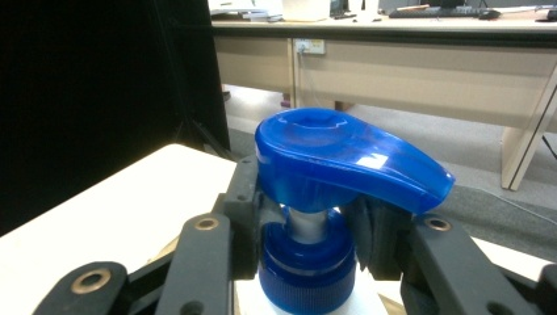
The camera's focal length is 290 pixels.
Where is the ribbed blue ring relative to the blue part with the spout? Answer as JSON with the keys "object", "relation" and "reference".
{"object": "ribbed blue ring", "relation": "under", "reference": "blue part with the spout"}

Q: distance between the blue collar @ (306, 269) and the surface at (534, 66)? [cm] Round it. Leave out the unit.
146

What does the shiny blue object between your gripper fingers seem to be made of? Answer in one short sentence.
It seems to be made of plastic.

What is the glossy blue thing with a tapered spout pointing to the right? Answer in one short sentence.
It is the pump head of a dispenser bottle.

